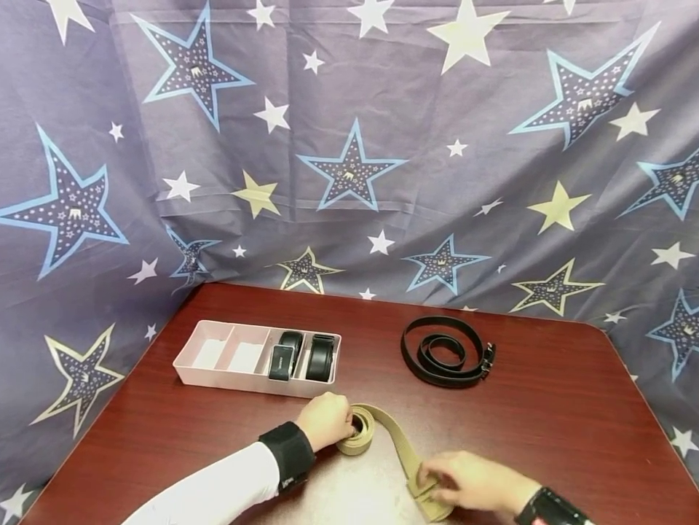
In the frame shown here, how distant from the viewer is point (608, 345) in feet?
2.597

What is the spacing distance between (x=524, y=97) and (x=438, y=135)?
0.464 ft

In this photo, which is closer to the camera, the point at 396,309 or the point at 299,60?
the point at 299,60

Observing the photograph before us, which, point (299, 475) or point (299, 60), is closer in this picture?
point (299, 475)

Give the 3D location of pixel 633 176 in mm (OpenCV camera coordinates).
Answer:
(455, -153, 566)

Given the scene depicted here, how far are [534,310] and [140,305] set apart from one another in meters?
0.851

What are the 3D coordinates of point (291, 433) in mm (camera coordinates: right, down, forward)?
(-77, 251, 471)

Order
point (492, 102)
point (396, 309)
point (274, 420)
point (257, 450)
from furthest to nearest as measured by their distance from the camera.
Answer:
point (396, 309) → point (274, 420) → point (492, 102) → point (257, 450)

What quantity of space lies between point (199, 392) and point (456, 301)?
0.593 metres

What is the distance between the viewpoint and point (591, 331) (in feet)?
2.720

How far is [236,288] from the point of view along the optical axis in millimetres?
892

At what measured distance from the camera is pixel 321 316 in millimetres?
831

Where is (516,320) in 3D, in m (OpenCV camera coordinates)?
(0.404, 0.157, 0.857)

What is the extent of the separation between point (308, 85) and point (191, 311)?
0.578 metres

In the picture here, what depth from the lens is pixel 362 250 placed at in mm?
805

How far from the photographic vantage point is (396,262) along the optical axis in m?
0.822

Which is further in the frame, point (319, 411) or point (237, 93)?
point (237, 93)

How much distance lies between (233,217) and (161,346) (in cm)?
33.3

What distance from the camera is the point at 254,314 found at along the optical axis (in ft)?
2.662

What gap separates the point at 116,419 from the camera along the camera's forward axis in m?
0.618

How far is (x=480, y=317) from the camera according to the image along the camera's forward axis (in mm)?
864

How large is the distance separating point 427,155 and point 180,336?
636 mm

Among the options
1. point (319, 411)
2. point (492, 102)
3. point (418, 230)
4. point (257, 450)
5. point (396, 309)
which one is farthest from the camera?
point (396, 309)
